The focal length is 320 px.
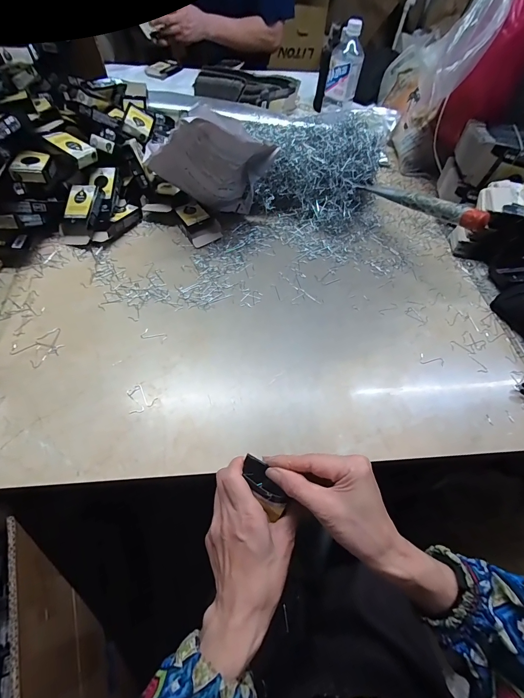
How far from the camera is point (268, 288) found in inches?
20.31

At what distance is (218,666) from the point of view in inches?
9.58

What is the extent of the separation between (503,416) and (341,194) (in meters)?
0.441

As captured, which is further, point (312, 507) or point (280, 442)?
point (280, 442)

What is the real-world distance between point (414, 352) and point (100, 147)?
0.614 m

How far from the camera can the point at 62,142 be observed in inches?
19.88

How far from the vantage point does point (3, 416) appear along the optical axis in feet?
1.242

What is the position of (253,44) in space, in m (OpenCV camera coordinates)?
(-0.025, -0.952, 0.990)

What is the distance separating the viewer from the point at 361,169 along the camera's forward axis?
57.7 centimetres

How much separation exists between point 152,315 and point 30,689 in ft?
1.358

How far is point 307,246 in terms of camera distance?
580 mm

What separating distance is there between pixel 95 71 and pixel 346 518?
87.2cm

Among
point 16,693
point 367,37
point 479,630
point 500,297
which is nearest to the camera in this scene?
point 479,630

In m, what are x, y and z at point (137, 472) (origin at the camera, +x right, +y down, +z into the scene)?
(-0.138, 0.137, 0.352)

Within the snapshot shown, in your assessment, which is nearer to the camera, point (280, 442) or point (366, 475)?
point (366, 475)

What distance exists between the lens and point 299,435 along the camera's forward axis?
1.279 ft

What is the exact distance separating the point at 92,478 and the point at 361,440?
0.313m

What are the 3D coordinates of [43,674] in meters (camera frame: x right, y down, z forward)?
(-0.223, 0.333, 0.324)

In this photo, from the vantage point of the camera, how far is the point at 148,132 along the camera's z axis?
0.619m

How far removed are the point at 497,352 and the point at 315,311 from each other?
27.7cm

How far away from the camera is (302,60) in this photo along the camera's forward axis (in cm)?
193.9

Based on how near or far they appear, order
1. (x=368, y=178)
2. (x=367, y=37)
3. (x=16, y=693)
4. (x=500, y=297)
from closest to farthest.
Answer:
(x=16, y=693)
(x=500, y=297)
(x=368, y=178)
(x=367, y=37)

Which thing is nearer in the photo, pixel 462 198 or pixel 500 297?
pixel 500 297
